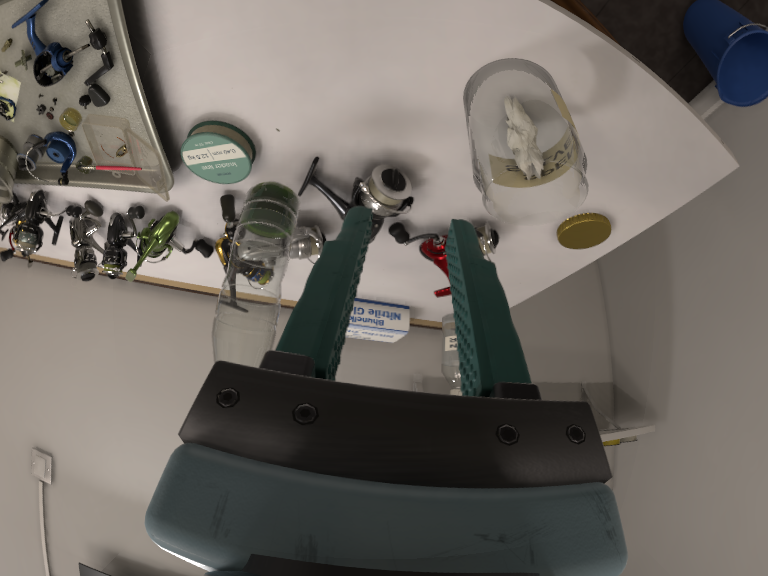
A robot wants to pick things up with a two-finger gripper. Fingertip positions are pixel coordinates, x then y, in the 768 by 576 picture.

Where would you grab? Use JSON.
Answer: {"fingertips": [[546, 104], [569, 87]]}

